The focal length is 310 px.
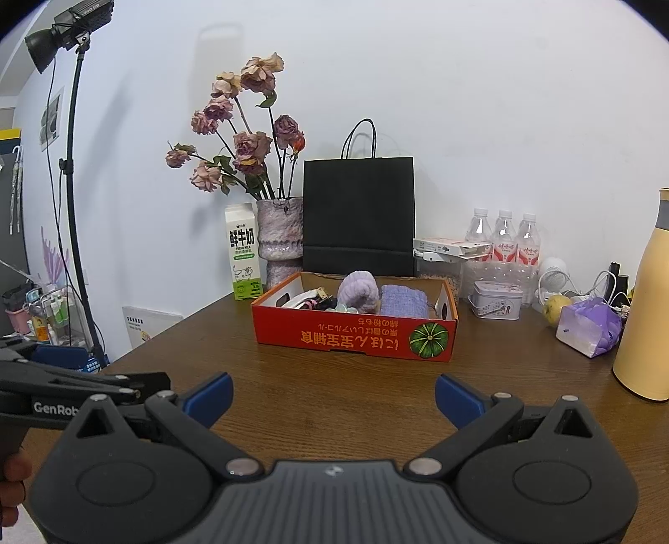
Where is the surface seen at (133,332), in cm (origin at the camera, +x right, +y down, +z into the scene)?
(-92.3, 13.8, 120.3)

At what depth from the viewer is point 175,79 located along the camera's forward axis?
0.767 meters

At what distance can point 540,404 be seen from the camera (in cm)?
32.8

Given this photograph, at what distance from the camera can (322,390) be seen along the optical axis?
39.5 centimetres

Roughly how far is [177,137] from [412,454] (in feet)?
3.569

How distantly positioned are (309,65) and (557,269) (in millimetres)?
809

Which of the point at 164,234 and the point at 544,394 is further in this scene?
the point at 164,234

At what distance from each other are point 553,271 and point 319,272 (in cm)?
55.1

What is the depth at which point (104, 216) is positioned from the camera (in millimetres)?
1067

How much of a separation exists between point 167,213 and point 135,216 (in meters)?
0.200

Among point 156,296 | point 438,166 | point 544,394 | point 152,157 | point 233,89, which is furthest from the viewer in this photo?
point 156,296

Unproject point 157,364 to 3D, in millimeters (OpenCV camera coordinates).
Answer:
(-298, 103, 451)

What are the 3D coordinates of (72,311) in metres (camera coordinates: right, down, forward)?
(-1.503, 0.050, 1.307)

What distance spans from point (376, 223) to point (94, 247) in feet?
4.425

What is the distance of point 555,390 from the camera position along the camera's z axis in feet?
1.142

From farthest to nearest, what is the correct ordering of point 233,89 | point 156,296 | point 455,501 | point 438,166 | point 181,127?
point 156,296
point 181,127
point 438,166
point 233,89
point 455,501

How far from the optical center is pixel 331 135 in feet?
2.336

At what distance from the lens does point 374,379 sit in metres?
0.417

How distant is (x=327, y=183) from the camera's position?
2.142 ft

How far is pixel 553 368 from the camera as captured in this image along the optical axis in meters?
0.399

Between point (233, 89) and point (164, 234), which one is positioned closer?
point (233, 89)

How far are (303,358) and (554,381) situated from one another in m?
0.390
